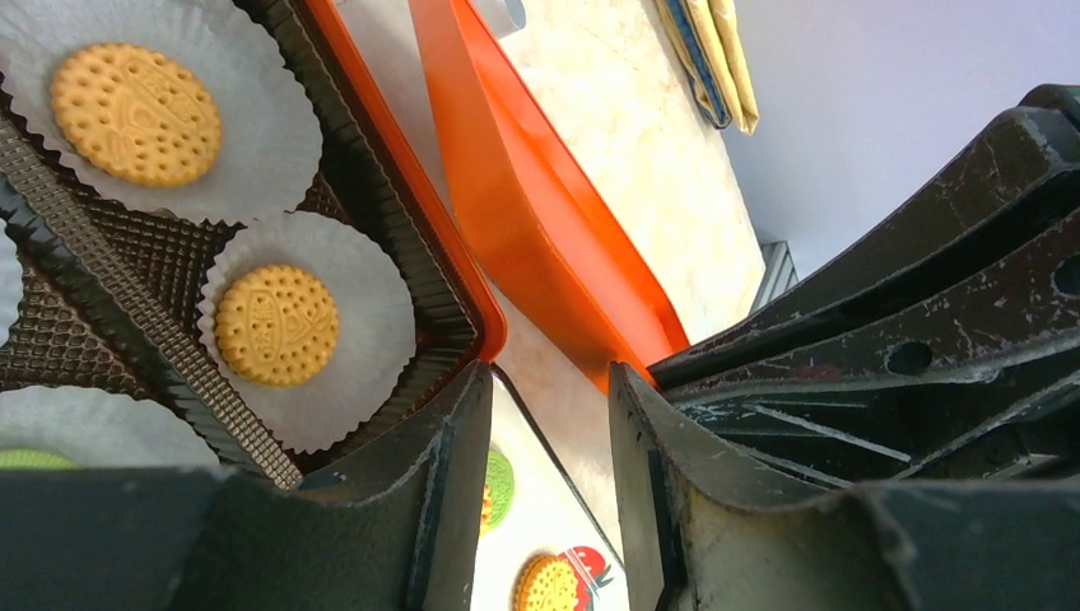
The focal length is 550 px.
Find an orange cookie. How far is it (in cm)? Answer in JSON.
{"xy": [133, 105], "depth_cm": 18.2}
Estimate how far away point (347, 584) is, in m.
0.054
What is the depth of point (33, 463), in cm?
16.1
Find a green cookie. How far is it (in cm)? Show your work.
Location: (501, 471)
Edge pixels: (499, 453), (499, 522)
Size in pixels = 522 - 453 = 69 px
Real size ≈ 3.8 cm
Distance = focal length × real size / size in pixels = 550 × 3.8 / 69 = 30.3 cm
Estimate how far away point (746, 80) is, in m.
0.523
